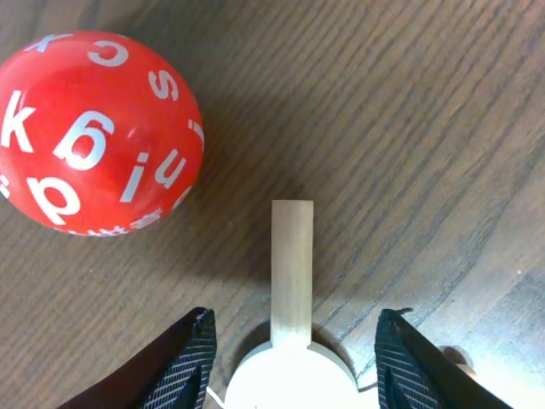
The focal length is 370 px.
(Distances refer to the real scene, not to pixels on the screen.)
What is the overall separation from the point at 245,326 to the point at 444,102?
115 mm

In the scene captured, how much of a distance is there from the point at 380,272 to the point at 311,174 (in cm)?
4.5

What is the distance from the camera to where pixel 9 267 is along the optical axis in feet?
0.552

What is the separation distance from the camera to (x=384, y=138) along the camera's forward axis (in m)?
0.137

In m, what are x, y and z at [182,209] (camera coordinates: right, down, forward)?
(-0.037, 0.002, 0.153)

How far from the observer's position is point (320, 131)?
0.466 feet

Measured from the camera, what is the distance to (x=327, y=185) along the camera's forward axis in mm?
141

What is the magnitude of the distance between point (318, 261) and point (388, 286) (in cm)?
2.8

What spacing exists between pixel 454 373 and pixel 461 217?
0.084 metres

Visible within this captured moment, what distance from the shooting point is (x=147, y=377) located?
61mm

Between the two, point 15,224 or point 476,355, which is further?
point 15,224

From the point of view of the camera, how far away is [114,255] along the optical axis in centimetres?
15.8

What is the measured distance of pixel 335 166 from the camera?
5.54 inches

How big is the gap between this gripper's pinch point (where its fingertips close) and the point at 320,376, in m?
0.046

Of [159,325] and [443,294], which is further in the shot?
[159,325]

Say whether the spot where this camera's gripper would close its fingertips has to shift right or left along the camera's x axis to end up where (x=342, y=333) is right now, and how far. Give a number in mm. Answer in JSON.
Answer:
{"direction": "right", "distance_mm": 22}

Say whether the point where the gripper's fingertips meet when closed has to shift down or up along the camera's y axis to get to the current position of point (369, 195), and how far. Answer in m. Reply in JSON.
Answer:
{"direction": "up", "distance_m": 0.038}

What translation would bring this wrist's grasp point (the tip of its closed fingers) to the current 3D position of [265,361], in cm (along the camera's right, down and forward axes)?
(-0.7, 2.2, 3.7)

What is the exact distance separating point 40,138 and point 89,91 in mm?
16

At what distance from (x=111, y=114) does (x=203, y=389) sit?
0.071m

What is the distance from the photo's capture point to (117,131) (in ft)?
0.316

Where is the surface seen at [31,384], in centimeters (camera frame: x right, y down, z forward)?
(-10.5, 7.9, 16.6)

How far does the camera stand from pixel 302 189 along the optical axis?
0.470 ft

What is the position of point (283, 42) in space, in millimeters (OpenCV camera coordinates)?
(4, -64, 145)

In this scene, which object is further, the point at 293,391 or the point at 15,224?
the point at 15,224
